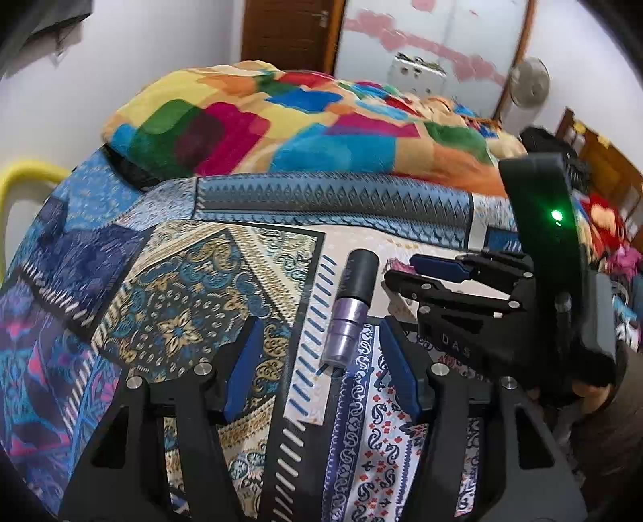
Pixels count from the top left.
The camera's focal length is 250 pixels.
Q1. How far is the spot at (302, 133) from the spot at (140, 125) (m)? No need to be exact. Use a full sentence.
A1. As the crow flies, the spot at (302, 133) to the spot at (140, 125) is 0.30m.

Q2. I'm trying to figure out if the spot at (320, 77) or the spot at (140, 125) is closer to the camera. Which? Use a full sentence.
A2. For the spot at (320, 77) versus the spot at (140, 125), closer to the camera is the spot at (140, 125).

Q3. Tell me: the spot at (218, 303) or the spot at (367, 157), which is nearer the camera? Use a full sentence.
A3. Between the spot at (218, 303) and the spot at (367, 157), the one that comes first in depth is the spot at (218, 303).

